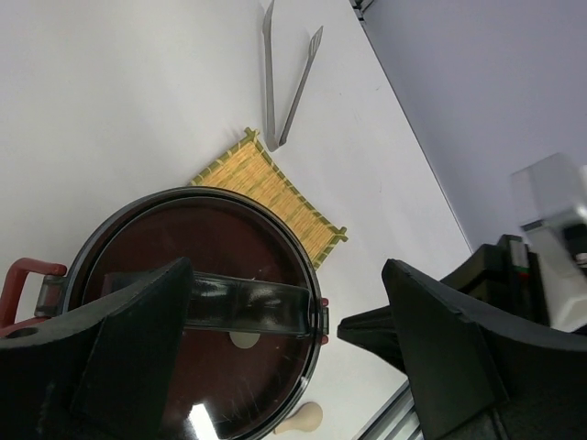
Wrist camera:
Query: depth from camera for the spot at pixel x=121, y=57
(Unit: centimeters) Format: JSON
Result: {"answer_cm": 46.0}
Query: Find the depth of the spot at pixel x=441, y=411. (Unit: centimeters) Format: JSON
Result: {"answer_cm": 9.8}
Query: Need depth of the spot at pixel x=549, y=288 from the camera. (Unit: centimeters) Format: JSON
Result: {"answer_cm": 17.1}
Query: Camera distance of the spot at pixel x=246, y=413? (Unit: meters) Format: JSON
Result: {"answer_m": 0.196}
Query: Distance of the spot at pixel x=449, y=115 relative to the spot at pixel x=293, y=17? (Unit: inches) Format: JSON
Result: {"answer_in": 15.2}
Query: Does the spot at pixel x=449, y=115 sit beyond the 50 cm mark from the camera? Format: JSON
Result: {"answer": true}
